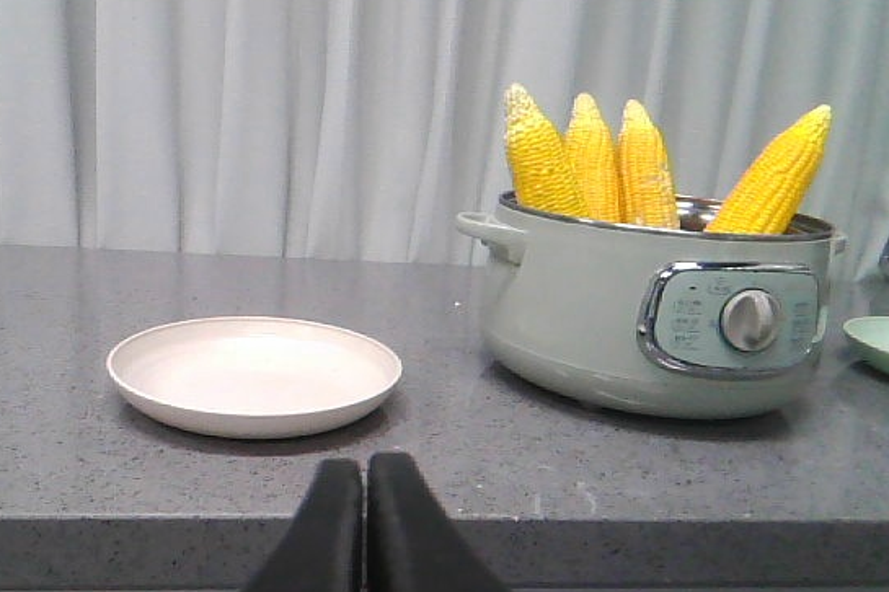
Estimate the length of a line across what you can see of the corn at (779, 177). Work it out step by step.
Physical size ≈ 4.2 cm
Edges: (755, 160), (803, 194)
Size in pixels = √((803 - 755)² + (194 - 160)²) = 59 px
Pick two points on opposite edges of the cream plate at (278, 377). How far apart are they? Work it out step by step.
Physical size ≈ 18.6 cm
Edges: (111, 377), (398, 377)
Size in pixels = 398 - 111 = 287 px
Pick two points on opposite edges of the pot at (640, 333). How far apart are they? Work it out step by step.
Physical size ≈ 12.0 cm
Edges: (632, 411), (651, 229)
Size in pixels = √((651 - 632)² + (411 - 229)²) = 183 px
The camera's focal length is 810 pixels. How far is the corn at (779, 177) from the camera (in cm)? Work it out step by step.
Depth = focal length · physical size / size in pixels = 810 · 4.2 / 59 = 57.7 cm
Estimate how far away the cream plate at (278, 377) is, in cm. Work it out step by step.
Depth = focal length · physical size / size in pixels = 810 · 18.6 / 287 = 52.5 cm
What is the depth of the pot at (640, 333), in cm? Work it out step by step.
Depth = focal length · physical size / size in pixels = 810 · 12.0 / 183 = 53.1 cm
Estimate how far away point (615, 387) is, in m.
0.53
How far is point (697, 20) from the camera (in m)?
1.00
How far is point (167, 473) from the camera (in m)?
0.44
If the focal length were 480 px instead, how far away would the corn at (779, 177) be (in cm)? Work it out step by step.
Depth = focal length · physical size / size in pixels = 480 · 4.2 / 59 = 34.2 cm
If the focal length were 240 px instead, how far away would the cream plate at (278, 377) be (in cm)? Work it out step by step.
Depth = focal length · physical size / size in pixels = 240 · 18.6 / 287 = 15.6 cm
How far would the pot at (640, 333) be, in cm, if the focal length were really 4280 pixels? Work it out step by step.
Depth = focal length · physical size / size in pixels = 4280 · 12.0 / 183 = 280.7 cm
